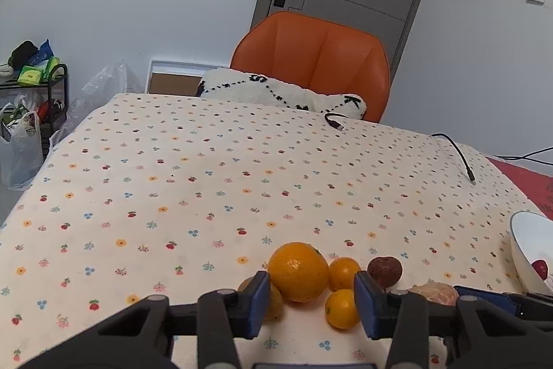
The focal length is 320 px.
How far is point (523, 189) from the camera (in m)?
0.551
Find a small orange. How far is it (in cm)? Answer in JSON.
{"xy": [343, 308], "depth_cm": 18.0}
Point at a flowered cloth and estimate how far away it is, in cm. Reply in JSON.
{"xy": [232, 183], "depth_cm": 29.0}
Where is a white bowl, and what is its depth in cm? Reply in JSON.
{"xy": [526, 242], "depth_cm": 32.2}
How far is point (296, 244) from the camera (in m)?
0.195
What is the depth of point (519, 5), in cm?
89.8
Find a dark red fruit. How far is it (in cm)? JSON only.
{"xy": [384, 271], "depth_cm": 22.0}
